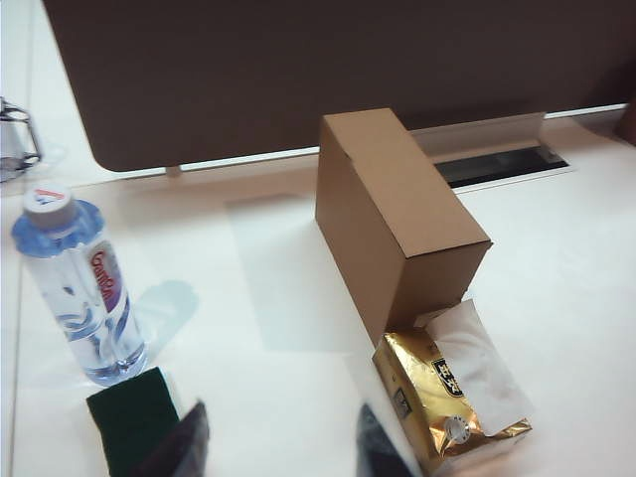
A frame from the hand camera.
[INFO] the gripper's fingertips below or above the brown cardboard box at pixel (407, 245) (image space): below
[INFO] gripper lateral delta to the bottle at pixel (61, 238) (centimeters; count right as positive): -18.2
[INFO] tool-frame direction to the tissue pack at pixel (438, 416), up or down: down
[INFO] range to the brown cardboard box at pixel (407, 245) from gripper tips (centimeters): 32.6
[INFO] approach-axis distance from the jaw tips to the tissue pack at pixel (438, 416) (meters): 0.225
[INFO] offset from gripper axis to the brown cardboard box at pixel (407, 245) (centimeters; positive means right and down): 8.0, 12.4
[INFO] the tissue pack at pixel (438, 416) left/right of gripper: right
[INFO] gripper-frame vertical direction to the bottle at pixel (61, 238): down
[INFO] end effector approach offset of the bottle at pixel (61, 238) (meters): 0.217
